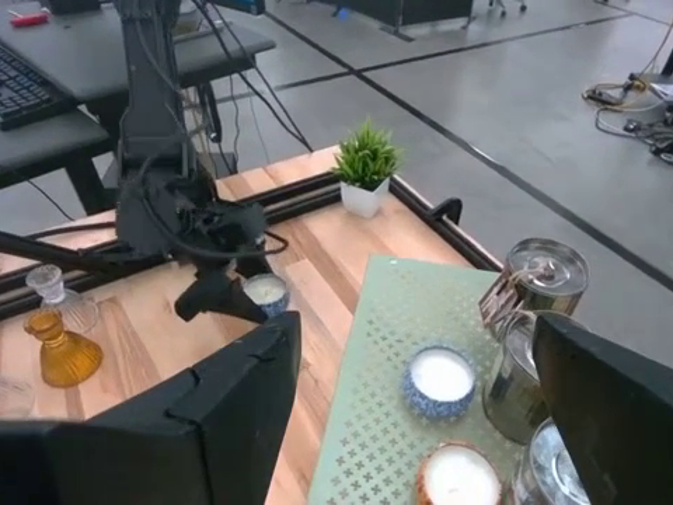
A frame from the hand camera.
alignment move for the blue-patterned candle at x=439, y=376?
=> Move the gripper 1.7 in right and 7.0 in down.
How much does the wrist need to advance for the fingertips to be even with the blue-patterned candle at x=439, y=376?
=> Looks like 9.1 in.
